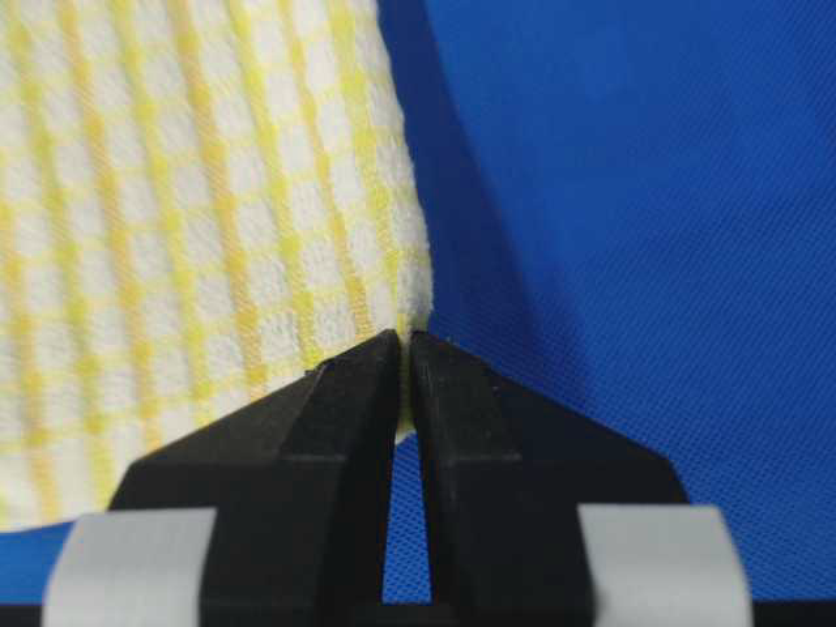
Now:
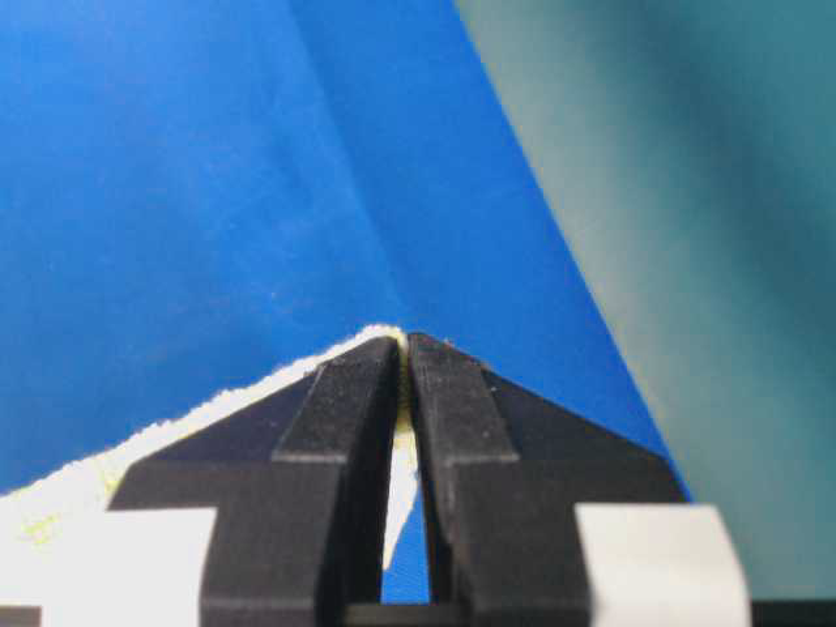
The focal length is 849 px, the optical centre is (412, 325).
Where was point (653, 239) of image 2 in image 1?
out of view
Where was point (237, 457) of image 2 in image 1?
on the gripper
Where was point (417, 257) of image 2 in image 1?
out of view
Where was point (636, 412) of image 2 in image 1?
out of view
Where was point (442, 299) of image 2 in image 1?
out of view
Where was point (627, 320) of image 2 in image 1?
out of view
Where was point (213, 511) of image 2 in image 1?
on the gripper
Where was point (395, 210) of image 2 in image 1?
out of view
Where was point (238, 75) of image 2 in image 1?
out of view
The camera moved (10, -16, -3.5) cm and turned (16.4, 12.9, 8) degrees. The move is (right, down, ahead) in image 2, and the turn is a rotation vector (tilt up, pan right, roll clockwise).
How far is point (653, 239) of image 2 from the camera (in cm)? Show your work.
In image 1: out of view, so can't triangulate
Depth by eye ≈ 32.3 cm
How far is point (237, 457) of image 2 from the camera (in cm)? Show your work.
In image 1: it moves with the camera, so can't triangulate
Depth by eye ≈ 8.2 cm
